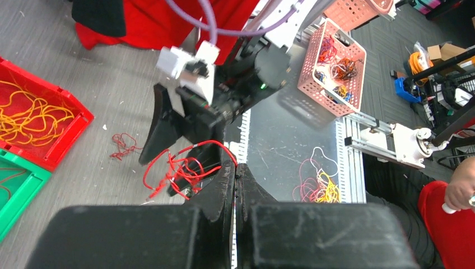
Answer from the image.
Query: If this photo were cut into a left photo and a right photo, which one, left or right, would the green plastic bin near (x=23, y=186) mostly be missing from?
Options: right | left
Result: right
Query: Gust hitting the pink basket near (x=319, y=89) on its centre-facing side: would it move right or left in the photo?
Options: right | left
Result: right
